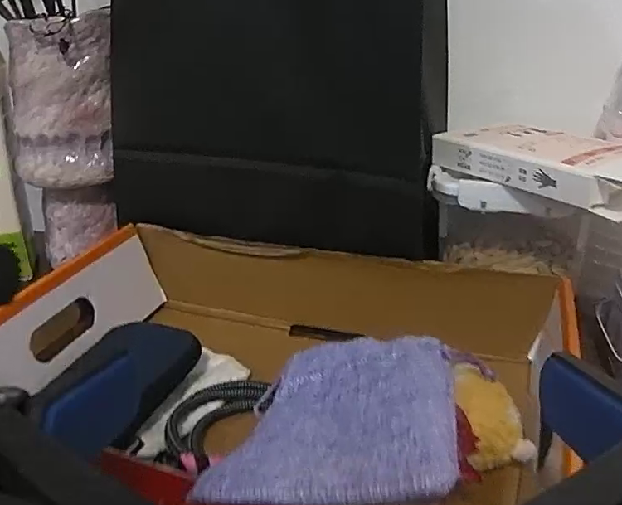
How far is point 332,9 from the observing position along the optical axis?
37.1 cm

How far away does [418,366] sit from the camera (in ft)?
0.91

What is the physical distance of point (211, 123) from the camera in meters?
0.44

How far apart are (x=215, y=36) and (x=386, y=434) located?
0.30m

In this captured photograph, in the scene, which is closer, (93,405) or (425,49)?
(93,405)

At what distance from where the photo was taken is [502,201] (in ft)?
1.24

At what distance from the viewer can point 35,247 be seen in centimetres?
56.3

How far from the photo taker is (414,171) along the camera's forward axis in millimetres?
389

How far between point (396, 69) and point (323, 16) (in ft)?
0.20

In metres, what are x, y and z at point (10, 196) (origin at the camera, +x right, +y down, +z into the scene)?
(-0.272, -0.047, 0.509)

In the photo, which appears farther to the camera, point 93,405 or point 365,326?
point 365,326

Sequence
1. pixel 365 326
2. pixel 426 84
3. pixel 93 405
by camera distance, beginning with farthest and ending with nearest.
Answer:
1. pixel 365 326
2. pixel 426 84
3. pixel 93 405

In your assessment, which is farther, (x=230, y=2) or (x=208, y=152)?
(x=208, y=152)

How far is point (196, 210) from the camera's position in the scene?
1.529ft

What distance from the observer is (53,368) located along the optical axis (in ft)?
1.23

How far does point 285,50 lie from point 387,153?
0.10 meters

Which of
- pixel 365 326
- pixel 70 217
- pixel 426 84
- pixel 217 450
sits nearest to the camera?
pixel 217 450

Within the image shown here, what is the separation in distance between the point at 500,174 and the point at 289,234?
156mm

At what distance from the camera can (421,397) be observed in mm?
245

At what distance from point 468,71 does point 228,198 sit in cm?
21.4

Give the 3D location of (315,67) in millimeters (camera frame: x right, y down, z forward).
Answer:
(2, -121, 392)

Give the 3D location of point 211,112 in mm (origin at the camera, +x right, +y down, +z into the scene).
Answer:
(-72, -100, 434)
